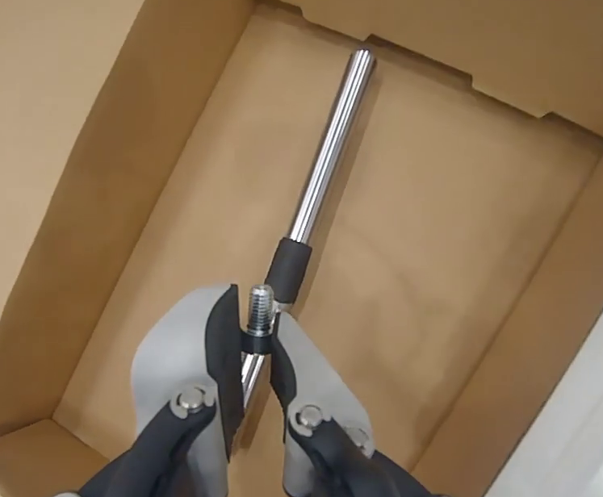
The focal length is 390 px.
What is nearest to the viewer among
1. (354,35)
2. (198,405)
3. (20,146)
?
(198,405)

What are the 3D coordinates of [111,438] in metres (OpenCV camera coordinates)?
(-0.124, 0.124, 0.222)

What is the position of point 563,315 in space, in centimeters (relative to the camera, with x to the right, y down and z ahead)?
(10.1, 2.6, 16.3)

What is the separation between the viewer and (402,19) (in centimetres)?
22.4

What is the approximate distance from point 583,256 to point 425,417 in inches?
3.97

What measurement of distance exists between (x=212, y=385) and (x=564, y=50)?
0.204 m

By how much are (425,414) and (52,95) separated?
25.5 cm

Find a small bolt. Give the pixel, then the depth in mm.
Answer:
[262, 306], 126 mm

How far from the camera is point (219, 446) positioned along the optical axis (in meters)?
0.085

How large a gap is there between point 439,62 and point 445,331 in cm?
14.7

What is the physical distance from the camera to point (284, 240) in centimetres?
22.0

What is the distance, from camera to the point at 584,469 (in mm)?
200

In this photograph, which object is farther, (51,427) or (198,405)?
(51,427)

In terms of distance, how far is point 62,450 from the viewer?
0.206 meters

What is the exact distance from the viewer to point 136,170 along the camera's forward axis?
8.72 inches

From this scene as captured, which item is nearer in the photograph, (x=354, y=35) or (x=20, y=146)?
(x=20, y=146)

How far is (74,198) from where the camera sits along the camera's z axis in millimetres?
189

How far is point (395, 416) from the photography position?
206mm
